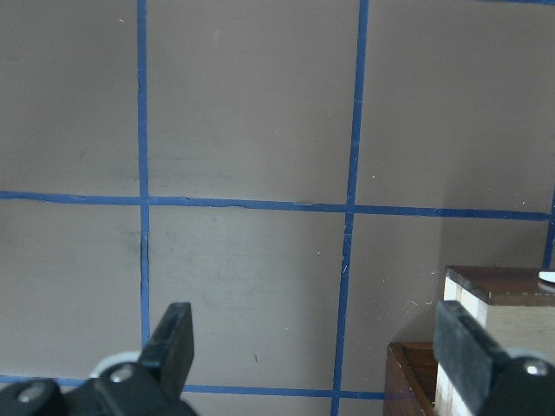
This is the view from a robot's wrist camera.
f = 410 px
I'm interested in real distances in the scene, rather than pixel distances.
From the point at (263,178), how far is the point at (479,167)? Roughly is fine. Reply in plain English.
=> The segment joining the point at (263,178) and the point at (479,167) has a length of 25 centimeters.
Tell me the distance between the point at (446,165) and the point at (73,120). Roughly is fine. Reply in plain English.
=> Between the point at (446,165) and the point at (73,120), the distance is 43 centimeters.
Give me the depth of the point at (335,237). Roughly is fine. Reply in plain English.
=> Seen from the camera, the point at (335,237) lies at a depth of 48 centimeters.
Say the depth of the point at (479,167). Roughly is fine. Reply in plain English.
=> The point at (479,167) has a depth from the camera of 47 centimeters.
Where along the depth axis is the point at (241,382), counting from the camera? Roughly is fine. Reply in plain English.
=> The depth of the point at (241,382) is 51 centimeters.
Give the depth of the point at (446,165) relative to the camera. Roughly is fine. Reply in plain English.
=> The camera is separated from the point at (446,165) by 47 centimeters.
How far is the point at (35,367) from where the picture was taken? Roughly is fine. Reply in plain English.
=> The point at (35,367) has a depth from the camera of 51 centimeters.
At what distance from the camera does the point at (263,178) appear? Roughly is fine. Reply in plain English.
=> The camera is separated from the point at (263,178) by 47 centimeters.
